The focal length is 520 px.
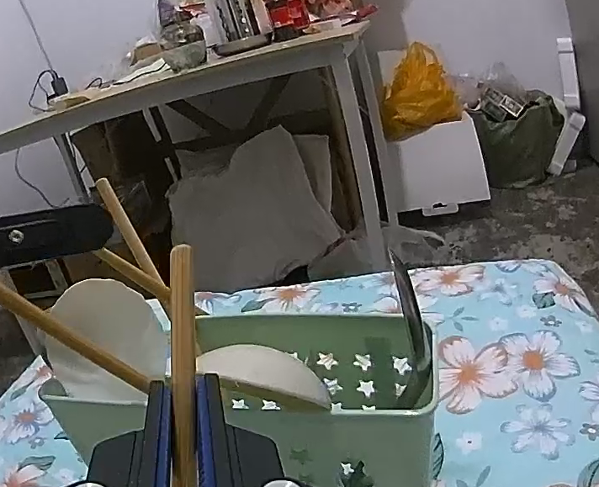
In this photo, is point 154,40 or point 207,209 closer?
point 207,209

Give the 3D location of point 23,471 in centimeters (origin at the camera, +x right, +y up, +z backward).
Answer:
(-20.9, -18.1, -33.4)

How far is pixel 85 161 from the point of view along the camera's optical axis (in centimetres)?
192.5

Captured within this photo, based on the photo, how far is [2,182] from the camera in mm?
2024

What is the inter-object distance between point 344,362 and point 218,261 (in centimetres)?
136.4

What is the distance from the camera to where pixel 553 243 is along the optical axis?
1.506 metres

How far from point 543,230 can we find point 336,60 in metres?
1.038

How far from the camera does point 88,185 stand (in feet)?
6.606

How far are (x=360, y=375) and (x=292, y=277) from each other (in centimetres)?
138.7

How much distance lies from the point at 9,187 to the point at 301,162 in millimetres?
1372

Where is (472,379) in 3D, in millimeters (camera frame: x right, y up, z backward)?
(127, -93, -347)

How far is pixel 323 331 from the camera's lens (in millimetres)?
247

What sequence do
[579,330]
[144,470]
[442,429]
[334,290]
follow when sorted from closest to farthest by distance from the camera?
[144,470] → [442,429] → [579,330] → [334,290]

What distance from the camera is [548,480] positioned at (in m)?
0.258

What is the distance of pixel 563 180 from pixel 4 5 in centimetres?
272.0

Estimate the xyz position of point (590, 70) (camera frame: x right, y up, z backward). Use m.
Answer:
(1.197, 0.680, -1.754)

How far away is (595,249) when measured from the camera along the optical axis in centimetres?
142.3

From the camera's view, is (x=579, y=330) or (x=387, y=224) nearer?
(x=579, y=330)

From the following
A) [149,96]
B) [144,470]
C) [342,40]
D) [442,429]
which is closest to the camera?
[144,470]

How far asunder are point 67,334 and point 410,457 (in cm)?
14.0

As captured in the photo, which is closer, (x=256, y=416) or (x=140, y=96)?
(x=256, y=416)

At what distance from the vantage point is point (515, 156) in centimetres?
185.2

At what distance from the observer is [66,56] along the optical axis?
236.0 centimetres
